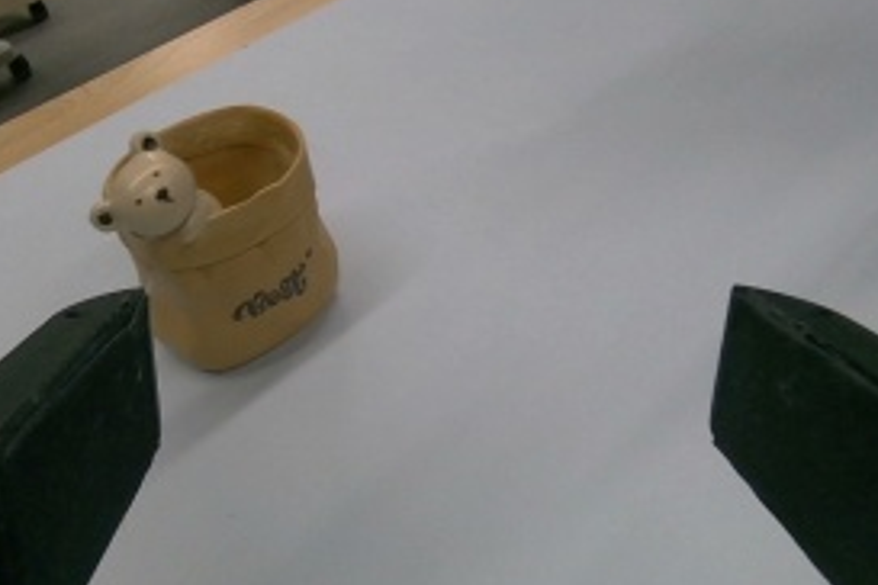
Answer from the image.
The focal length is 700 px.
The overall length of the tan bear pot works out to 9.9 cm.
The tan bear pot appears at a camera distance of 25.4 cm.
A gripper closing on the tan bear pot needs an opening of about 7.0 cm.
